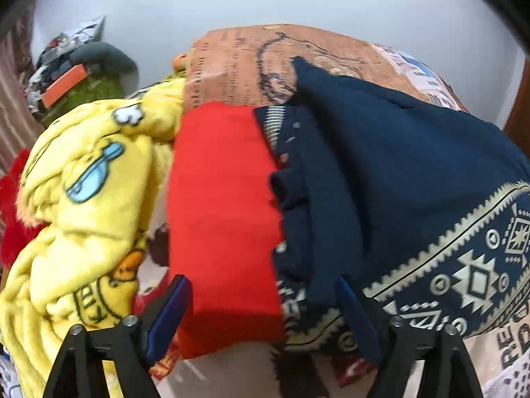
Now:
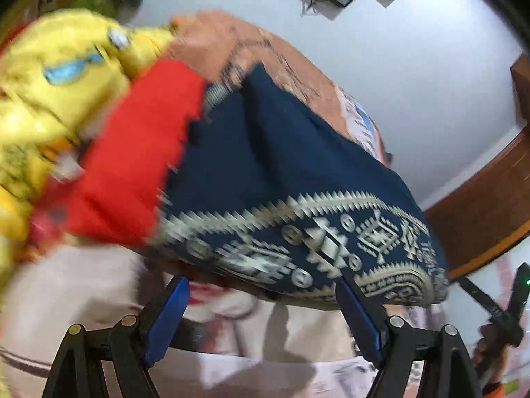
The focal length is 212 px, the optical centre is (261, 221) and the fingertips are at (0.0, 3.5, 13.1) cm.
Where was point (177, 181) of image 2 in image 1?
[294, 262]
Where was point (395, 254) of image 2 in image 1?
out of view
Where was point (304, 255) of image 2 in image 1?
[458, 304]
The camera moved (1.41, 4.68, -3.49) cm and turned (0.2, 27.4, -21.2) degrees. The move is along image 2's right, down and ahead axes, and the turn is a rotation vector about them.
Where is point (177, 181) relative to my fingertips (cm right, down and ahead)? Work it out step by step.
Match in image 1: (294, 262)
Lens distortion: small
Without the rotation = (294, 262) rotated by (-0.2, -27.4, 21.2) degrees = (173, 255)
Disparity in y = 255 - 181 = 74 px
Pixels from centre = 255 - 221 = 34 px
Depth = (focal length * move down - pixels from centre * move ahead) / disparity = (212 * 4.68 - 34 * (-3.49)) / 74 = (992.16 - (-118.66)) / 74 = 1110.82 / 74 = 15.0 cm
Right of the camera: about -6.4 cm
Down from the camera: about -3.0 cm
From the fingertips = (right, down, depth) - fingertips = (-6.4, -3.0, 15.0) - (0.0, 3.5, 13.1) = (-6.4, -6.5, 1.9) cm
Would closing now pinch that exact spot? no
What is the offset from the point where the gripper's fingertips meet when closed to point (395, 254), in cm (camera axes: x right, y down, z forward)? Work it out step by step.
Match in image 1: out of view, so can't triangulate
Depth by eye: about 15.5 cm
Right of the camera: about 11.5 cm
Down from the camera: about 2.8 cm
From the fingertips = (right, down, depth) - fingertips = (11.5, 2.8, 15.5) - (0.0, 3.5, 13.1) = (11.5, -0.7, 2.4) cm
Would closing now pinch that exact spot? no
